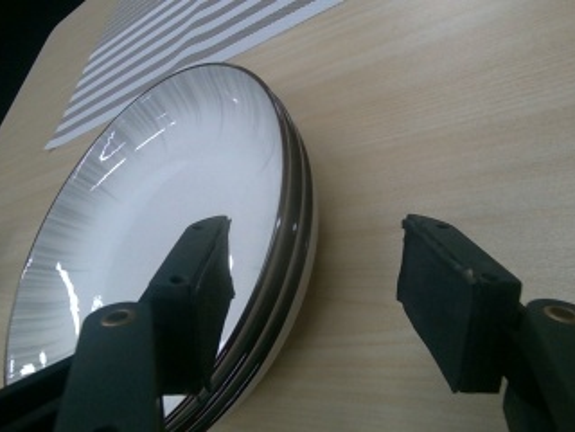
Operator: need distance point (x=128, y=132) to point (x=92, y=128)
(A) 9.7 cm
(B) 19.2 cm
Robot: (B)
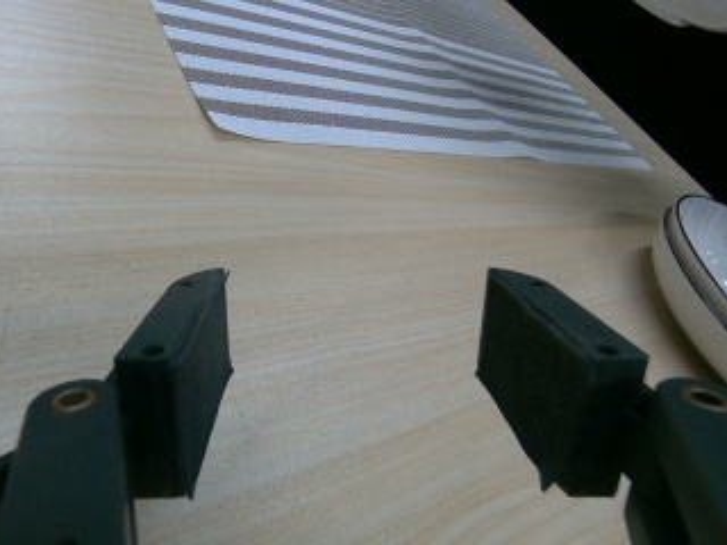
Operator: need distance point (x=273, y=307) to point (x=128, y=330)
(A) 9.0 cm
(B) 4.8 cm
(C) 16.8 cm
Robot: (B)
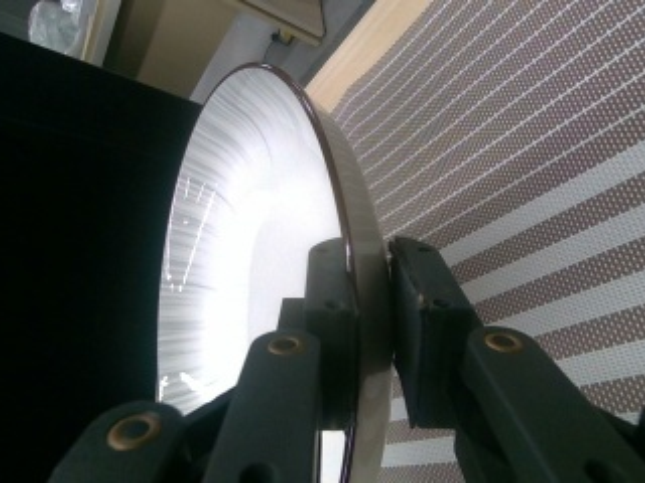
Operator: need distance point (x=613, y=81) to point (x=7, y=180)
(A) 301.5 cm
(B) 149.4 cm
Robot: (B)
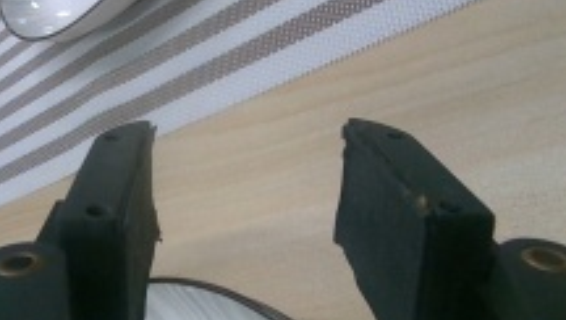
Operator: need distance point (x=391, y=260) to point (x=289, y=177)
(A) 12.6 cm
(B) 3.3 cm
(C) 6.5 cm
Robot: (A)
